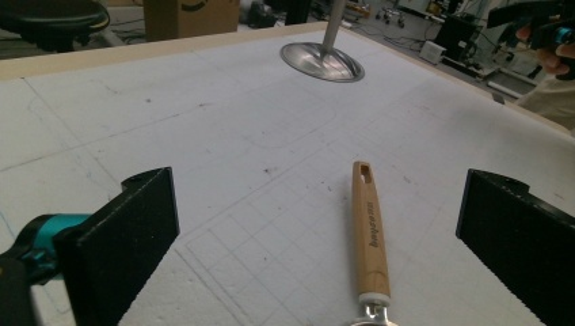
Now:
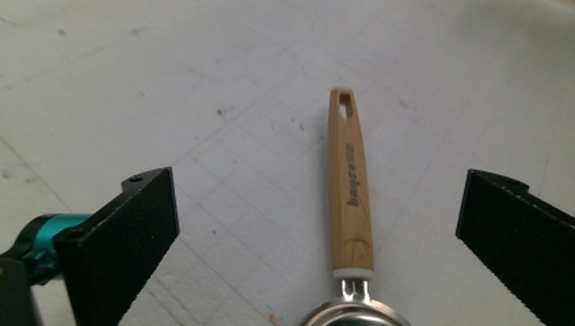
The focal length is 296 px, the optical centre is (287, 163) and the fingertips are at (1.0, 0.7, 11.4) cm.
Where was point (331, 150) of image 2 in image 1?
[355, 205]
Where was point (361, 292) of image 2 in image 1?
[381, 315]
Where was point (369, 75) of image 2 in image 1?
[380, 155]
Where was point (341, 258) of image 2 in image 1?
[366, 285]
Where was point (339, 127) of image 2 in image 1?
[362, 188]
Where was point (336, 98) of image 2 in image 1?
[358, 168]
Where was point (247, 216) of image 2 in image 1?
[290, 250]
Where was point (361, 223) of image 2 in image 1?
[380, 260]
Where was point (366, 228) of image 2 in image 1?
[384, 265]
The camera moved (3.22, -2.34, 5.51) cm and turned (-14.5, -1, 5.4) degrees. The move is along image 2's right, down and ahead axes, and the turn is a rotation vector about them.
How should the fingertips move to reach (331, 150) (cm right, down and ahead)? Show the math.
Same point in image 1: (355, 205)
Lens distortion: small
Without the rotation = (355, 205) rotated by (14.5, 1, -5.4) degrees = (361, 123)
Shift in x = 361 - 331 = 30 px
Pixels from centre = 361 - 287 = 74 px
Depth = (focal length * move right - pixels from centre * move ahead) / shift = (296 * 3.22 - 74 * 5.51) / 30 = (953.12 - 407.74) / 30 = 545.38 / 30 = 18.2 cm
Right of the camera = (x - centre x) * depth / focal length = (331 - 287) * 18.2 / 296 = 2.7 cm
Down from the camera = (y - centre y) * depth / focal length = (150 - 163) * 18.2 / 296 = -0.8 cm
From the fingertips = (right, down, depth) - fingertips = (2.7, -0.8, 18.2) - (1.0, 0.7, 11.4) = (1.7, -1.5, 6.8) cm
Between the fingers? no
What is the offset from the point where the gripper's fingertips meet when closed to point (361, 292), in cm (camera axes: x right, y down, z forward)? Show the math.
Same point in image 1: (381, 315)
Lens distortion: small
Without the rotation = (381, 315) rotated by (14.5, 1, -5.4) degrees = (388, 222)
Shift in y = 222 - 292 = -70 px
Pixels from centre = 222 - 163 = 59 px
Depth = (focal length * move down - pixels from centre * move ahead) / shift = (296 * (-2.34) - 59 * 5.51) / (-70) = (-692.64 - 325.09) / (-70) = -1017.73 / (-70) = 14.5 cm
Right of the camera = (x - centre x) * depth / focal length = (361 - 287) * 14.5 / 296 = 3.6 cm
Down from the camera = (y - centre y) * depth / focal length = (292 - 163) * 14.5 / 296 = 6.3 cm
From the fingertips = (right, down, depth) - fingertips = (3.6, 6.3, 14.5) - (1.0, 0.7, 11.4) = (2.6, 5.6, 3.1) cm
Between the fingers? no
